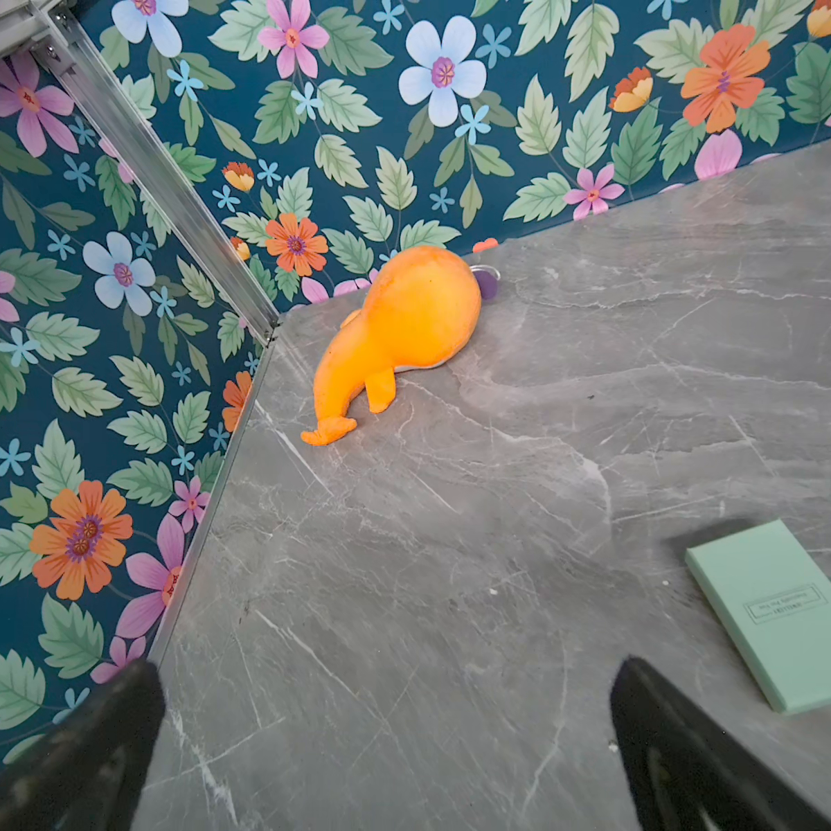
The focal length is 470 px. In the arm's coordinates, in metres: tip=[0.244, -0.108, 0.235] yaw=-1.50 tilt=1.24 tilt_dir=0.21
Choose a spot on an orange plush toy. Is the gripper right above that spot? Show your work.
Orange plush toy: at (409, 330)
Spot straight below the gripper: (553, 804)
Offset right in the picture ≈ -0.050 m
Offset up in the picture ≈ 0.329 m
Picture right, in the arm's axes = (cos(yaw), sin(yaw)) = (cos(-1.50), sin(-1.50)) = (0.071, -0.997)
Picture up, in the arm's axes = (-sin(yaw), cos(yaw)) = (0.997, 0.071)
Move = offset right * picture right + offset up * picture up = -0.050 * (0.071, -0.997) + 0.329 * (0.997, 0.071) = (0.324, 0.073) m
New position = tip + move = (0.244, -0.108) + (0.324, 0.073) = (0.568, -0.035) m
Length of the move = sqrt(0.324^2 + 0.073^2) = 0.332 m
Lined up (within 0.02 m)? 0.332 >= 0.02, so no
